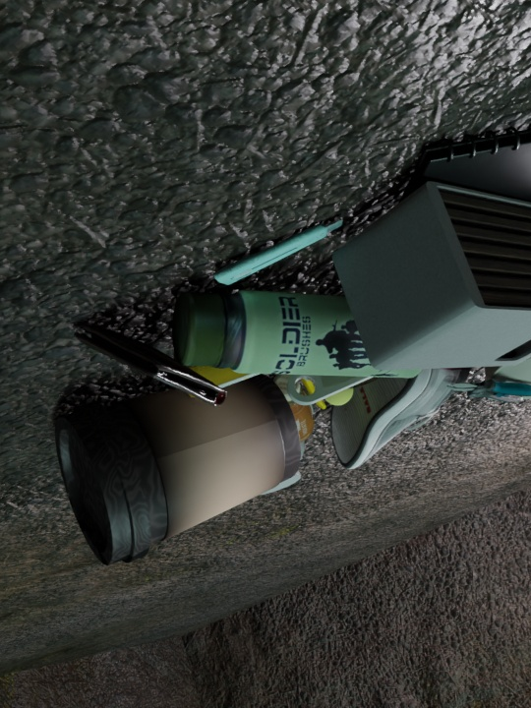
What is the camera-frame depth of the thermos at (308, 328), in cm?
83.1
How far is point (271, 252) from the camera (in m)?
0.767
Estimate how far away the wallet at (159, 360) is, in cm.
81.6
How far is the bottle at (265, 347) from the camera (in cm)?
90.5
